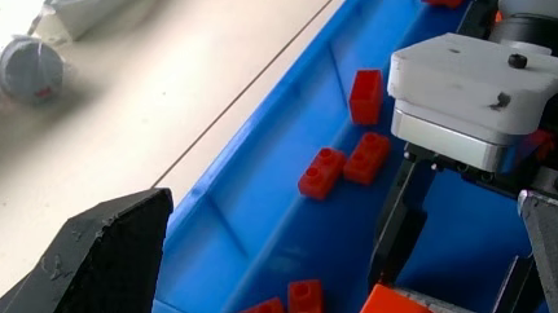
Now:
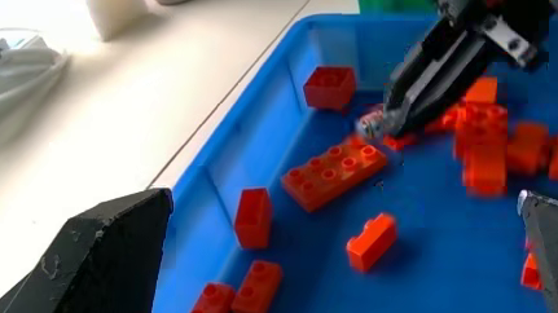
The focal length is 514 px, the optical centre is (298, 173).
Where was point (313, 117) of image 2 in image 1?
[426, 12]
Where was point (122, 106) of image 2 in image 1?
out of view
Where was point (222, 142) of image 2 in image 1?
[343, 21]
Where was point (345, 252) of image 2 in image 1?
hidden
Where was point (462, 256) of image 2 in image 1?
out of view
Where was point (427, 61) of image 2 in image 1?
out of view
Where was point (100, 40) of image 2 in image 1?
out of view
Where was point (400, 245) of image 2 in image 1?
hidden
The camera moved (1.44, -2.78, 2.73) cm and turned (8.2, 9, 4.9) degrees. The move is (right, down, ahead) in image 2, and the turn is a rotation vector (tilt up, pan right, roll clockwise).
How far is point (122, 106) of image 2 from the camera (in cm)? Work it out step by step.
Same point in image 1: out of view, so can't triangulate
Estimated depth ≈ 43.8 cm
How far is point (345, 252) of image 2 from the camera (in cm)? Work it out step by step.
Same point in image 1: hidden, so can't triangulate
Estimated depth ≈ 27.3 cm
